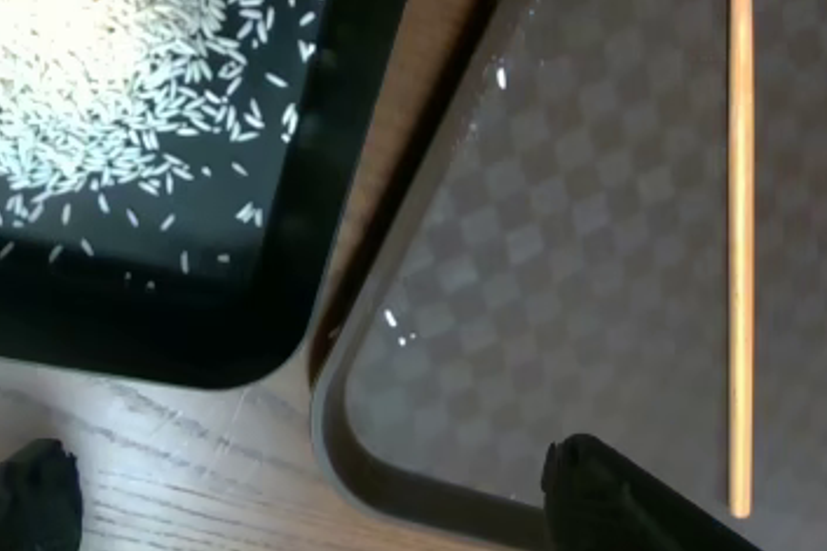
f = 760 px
Is the gap between the fingertips and the black tray seen at (209, 329) smaller than 4 inches? Answer yes or no. no
